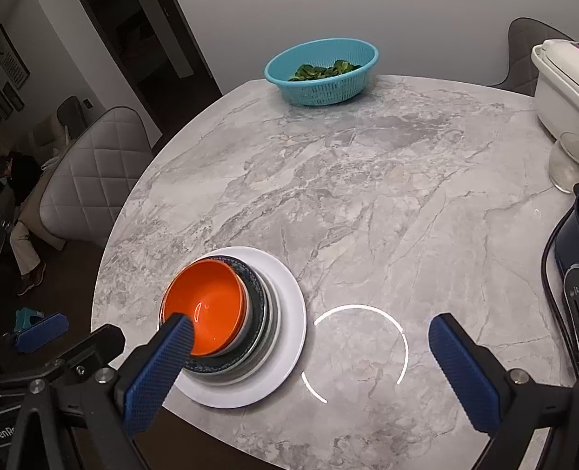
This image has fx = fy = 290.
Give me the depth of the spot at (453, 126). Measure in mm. Close to 448 mm.
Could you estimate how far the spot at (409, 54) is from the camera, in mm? Roughly 843 mm from the viewpoint.
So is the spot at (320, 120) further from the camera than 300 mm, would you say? yes
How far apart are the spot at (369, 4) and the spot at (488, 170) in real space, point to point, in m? Just about 0.793 m.
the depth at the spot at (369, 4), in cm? Approximately 73.0 cm.
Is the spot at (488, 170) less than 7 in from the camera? no
